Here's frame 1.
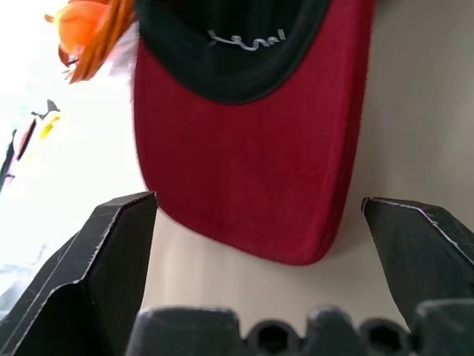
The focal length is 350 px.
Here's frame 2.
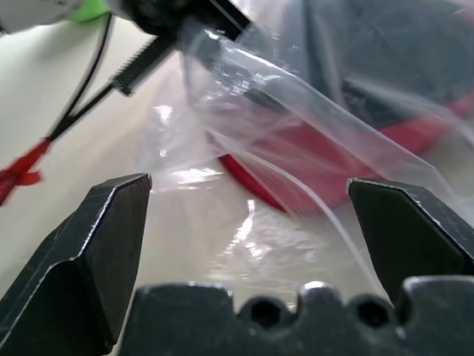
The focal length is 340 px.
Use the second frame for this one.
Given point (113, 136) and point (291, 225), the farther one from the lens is point (113, 136).
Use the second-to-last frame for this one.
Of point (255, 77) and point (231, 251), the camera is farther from point (231, 251).
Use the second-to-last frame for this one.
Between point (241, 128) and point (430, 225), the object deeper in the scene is point (241, 128).
